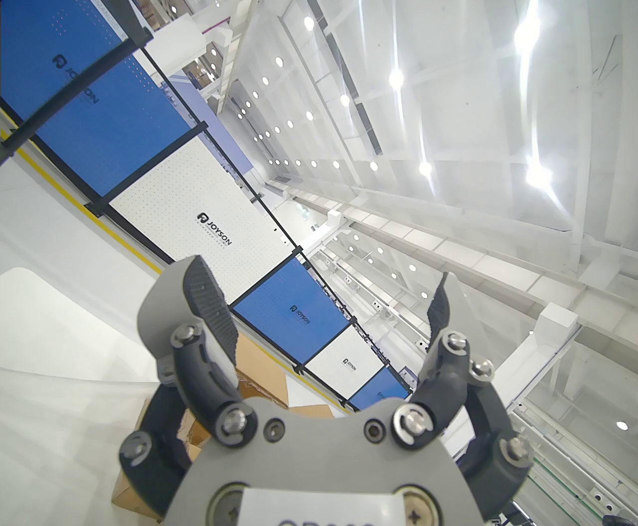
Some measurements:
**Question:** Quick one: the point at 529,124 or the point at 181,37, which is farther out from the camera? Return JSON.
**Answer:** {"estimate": "point at 181,37"}

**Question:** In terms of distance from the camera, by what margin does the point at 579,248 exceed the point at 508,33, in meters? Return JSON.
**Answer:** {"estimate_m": 1.83}

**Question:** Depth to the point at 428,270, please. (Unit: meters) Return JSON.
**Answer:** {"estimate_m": 11.01}

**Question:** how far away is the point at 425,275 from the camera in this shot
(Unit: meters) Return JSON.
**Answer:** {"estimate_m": 11.38}

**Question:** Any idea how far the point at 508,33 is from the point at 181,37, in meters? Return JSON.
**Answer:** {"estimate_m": 11.24}

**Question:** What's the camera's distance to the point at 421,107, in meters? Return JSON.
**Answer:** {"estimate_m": 8.44}

